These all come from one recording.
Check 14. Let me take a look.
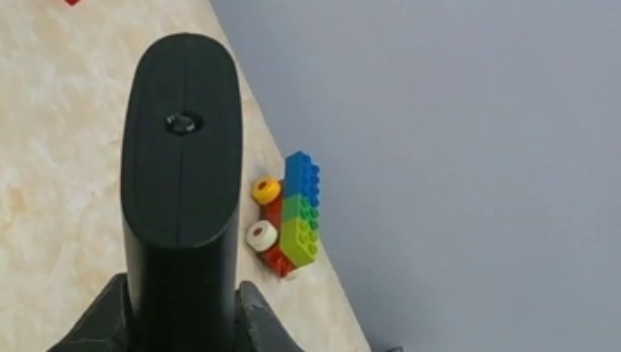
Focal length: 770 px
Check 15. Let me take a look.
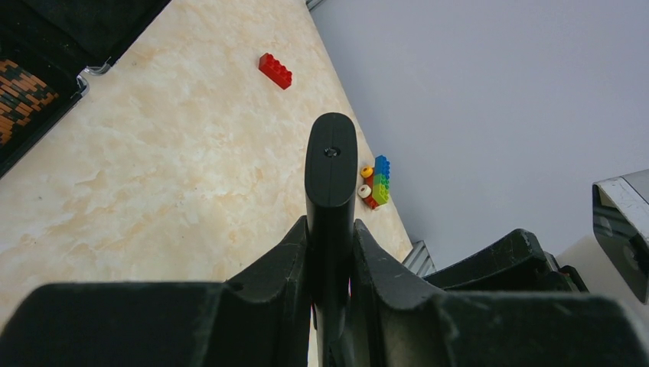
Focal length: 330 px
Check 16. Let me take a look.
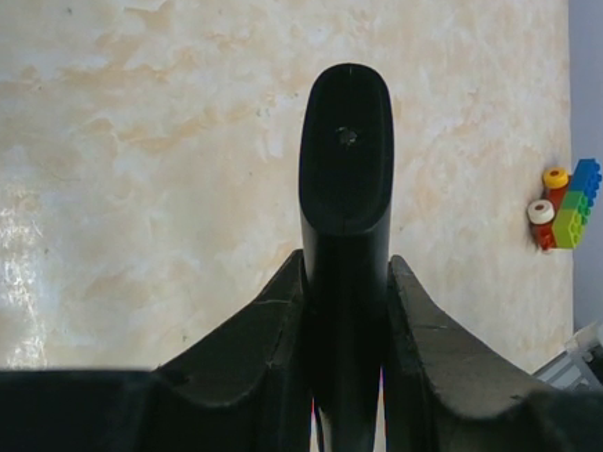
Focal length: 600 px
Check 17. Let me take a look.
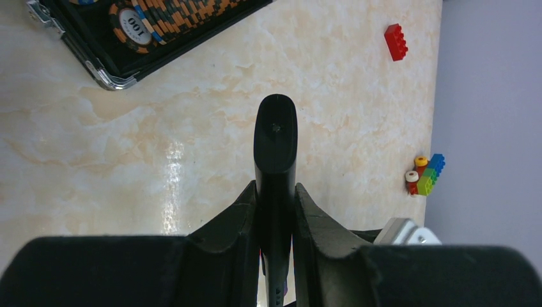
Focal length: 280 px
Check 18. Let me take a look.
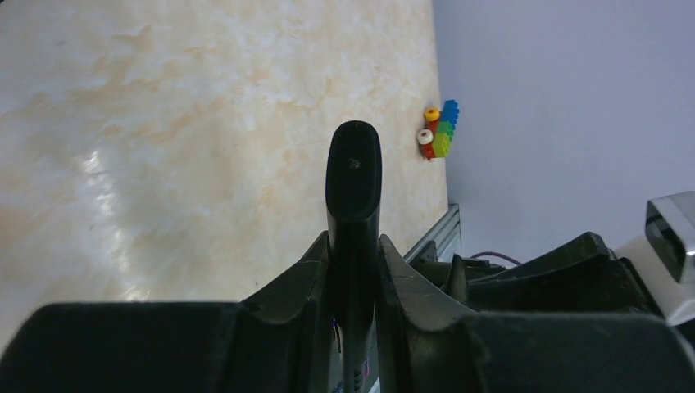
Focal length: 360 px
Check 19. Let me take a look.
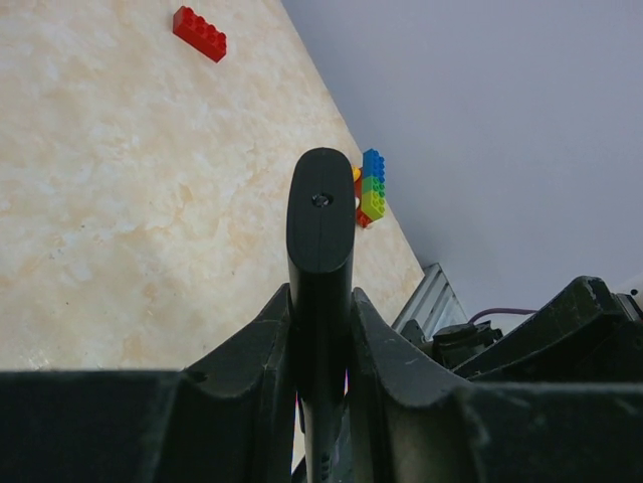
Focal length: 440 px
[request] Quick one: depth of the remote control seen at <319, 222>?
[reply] 97 mm.
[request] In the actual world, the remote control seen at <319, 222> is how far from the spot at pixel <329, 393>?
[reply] 56 mm.
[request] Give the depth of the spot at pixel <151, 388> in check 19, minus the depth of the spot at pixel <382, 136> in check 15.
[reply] -865 mm.
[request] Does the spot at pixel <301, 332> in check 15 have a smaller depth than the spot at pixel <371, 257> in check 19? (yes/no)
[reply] Yes.
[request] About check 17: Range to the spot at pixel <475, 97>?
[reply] 744 mm.
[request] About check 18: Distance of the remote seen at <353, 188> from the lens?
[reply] 99 mm.
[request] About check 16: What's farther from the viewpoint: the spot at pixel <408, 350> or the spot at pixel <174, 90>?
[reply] The spot at pixel <174, 90>.
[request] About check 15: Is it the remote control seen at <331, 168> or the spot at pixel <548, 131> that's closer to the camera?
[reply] The remote control seen at <331, 168>.
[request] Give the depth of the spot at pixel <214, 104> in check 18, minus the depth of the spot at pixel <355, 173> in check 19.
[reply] -415 mm.
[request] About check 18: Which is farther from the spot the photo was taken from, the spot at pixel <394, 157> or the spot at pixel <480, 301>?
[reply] The spot at pixel <394, 157>.
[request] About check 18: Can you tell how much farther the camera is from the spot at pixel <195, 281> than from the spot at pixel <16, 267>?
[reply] 86 mm.
